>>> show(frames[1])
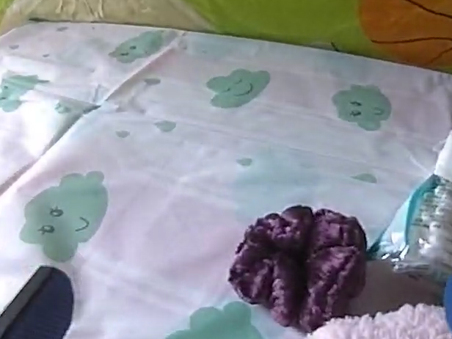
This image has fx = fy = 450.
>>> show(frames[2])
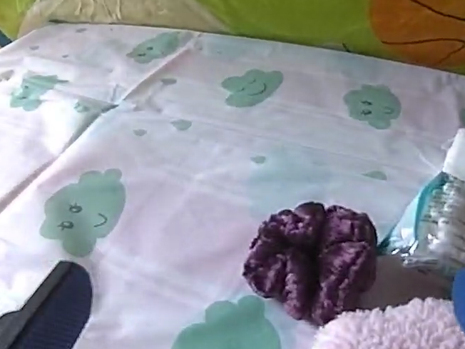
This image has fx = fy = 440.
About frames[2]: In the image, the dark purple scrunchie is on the right.
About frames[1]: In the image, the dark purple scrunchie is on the right.
